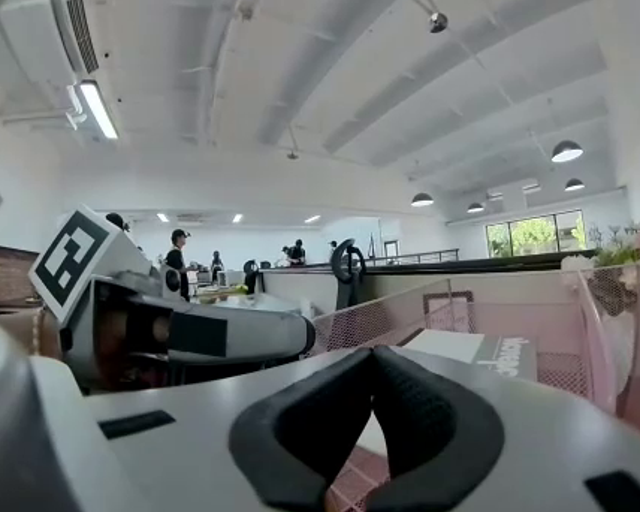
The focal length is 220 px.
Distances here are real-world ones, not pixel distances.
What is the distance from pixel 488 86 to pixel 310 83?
9.633 ft

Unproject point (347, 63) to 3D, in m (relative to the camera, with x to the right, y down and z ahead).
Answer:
(0.251, -2.684, 2.535)

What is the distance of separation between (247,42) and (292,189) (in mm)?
2919

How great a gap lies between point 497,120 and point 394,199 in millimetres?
2991

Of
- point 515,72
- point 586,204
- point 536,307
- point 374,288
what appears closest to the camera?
point 536,307

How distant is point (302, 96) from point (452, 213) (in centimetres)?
481.8

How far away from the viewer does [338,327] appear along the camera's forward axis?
0.245 metres

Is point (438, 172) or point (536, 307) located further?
point (438, 172)

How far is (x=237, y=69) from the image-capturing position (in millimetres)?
2520

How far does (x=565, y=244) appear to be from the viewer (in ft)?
11.214

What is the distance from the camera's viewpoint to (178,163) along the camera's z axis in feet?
13.299

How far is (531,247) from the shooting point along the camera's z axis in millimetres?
4104

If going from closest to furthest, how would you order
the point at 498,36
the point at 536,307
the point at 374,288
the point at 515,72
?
the point at 536,307 → the point at 374,288 → the point at 498,36 → the point at 515,72

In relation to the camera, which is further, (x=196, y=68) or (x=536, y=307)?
(x=196, y=68)

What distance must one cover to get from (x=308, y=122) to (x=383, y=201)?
8.340ft

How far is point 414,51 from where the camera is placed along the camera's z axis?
2187mm

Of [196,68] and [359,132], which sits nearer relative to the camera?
[196,68]

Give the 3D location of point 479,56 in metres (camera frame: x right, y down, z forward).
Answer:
(2.050, -2.793, 1.906)

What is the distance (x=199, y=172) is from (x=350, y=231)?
3.575 meters

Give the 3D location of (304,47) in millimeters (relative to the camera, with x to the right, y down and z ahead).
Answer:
(-353, -2629, 2265)

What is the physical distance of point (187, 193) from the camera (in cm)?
420.3

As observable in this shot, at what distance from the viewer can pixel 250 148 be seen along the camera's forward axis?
446.3 cm

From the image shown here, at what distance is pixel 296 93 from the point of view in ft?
10.384
